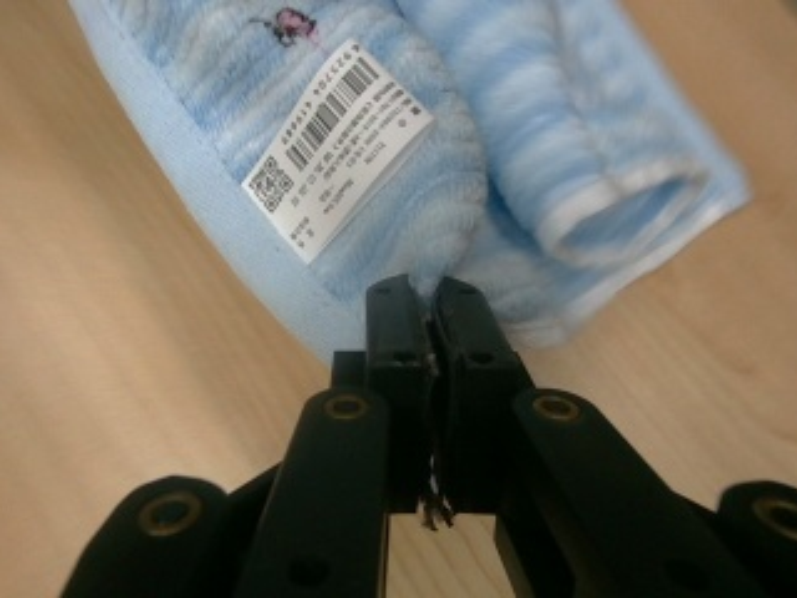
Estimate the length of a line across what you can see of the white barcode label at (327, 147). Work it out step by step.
Physical size ≈ 2.4 cm
Edges: (291, 114), (373, 190)
Apparent size = √((373 − 291)² + (190 − 114)²) = 112 px
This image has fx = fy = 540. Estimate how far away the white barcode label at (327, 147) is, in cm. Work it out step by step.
Depth = focal length × physical size ÷ apparent size = 540 × 2.4 ÷ 112 = 11.6 cm
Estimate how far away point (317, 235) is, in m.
0.123
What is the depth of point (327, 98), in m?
0.115
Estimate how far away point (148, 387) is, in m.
0.202
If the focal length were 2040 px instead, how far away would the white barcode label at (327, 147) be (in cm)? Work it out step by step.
Depth = focal length × physical size ÷ apparent size = 2040 × 2.4 ÷ 112 = 43.7 cm
